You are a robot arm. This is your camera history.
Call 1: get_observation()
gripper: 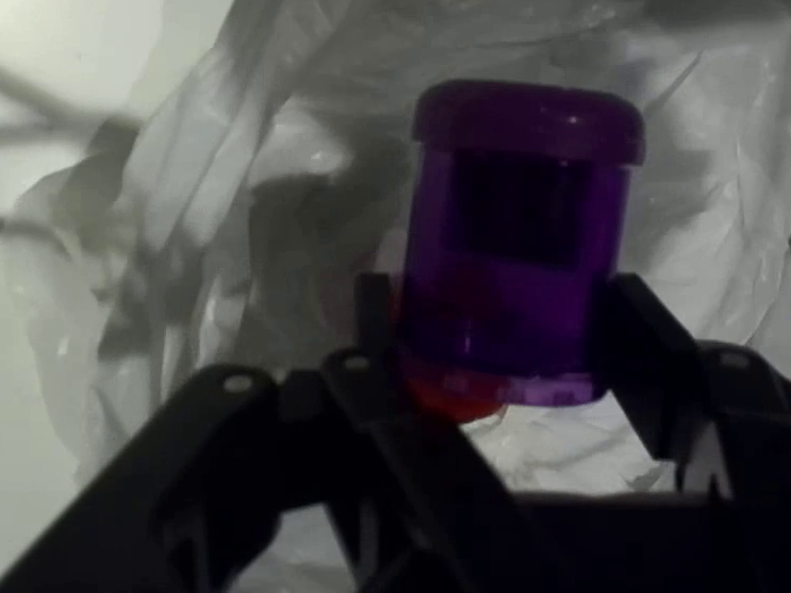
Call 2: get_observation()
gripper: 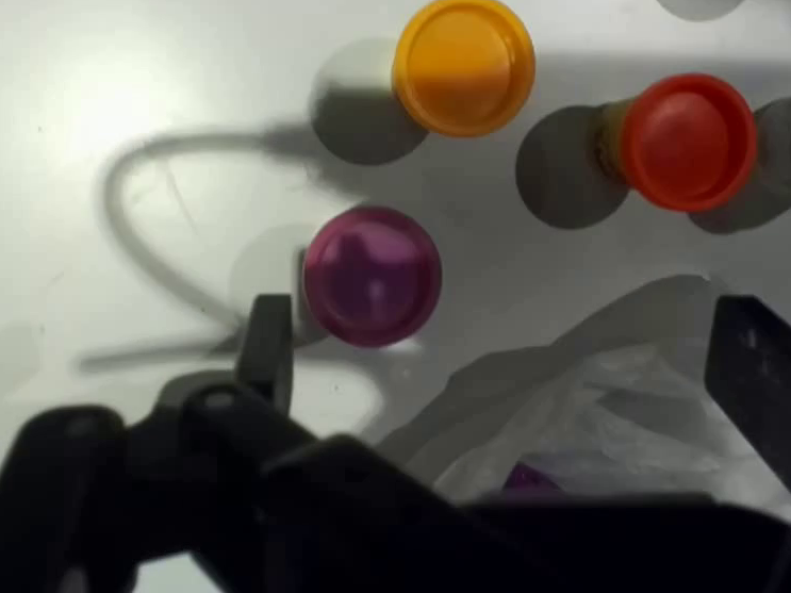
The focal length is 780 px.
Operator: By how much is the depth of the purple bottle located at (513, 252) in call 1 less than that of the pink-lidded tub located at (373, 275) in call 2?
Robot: 139 millimeters
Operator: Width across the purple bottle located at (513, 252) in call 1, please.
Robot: 40 millimeters
